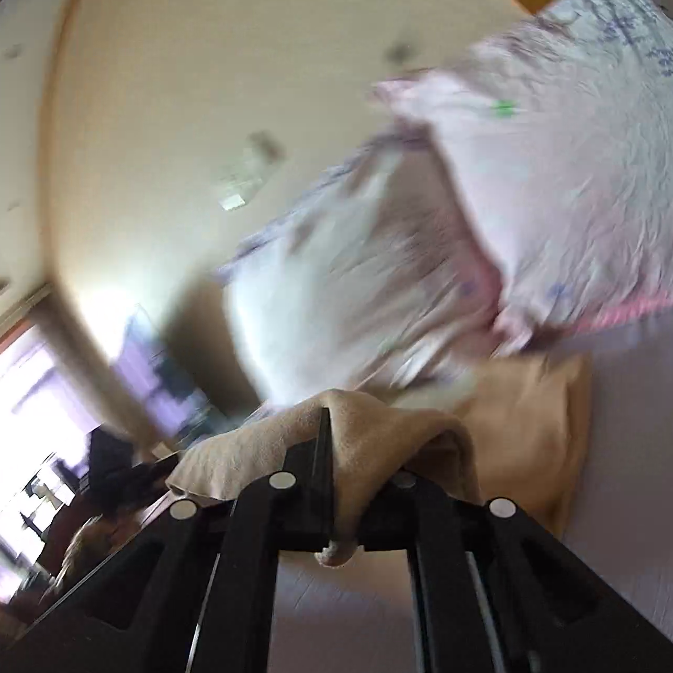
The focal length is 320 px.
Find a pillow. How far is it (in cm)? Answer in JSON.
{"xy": [368, 286], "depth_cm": 41.4}
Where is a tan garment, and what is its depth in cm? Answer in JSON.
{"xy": [514, 437], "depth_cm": 24.7}
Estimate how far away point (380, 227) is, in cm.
38.0
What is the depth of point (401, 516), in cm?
7.5
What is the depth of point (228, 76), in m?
0.452
